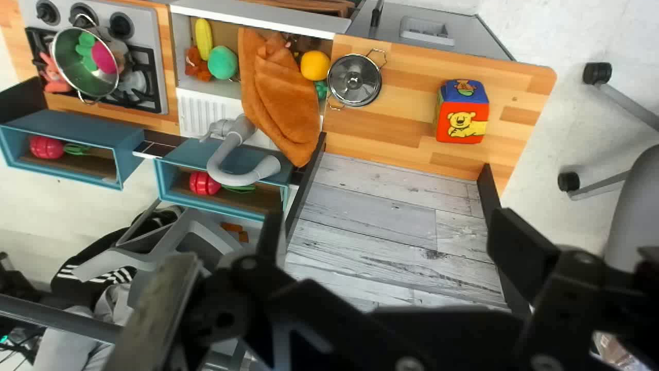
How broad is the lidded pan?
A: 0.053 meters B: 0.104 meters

B

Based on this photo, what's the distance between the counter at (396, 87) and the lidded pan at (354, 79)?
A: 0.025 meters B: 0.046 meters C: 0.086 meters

C

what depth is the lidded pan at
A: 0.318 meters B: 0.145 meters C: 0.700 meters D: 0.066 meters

C

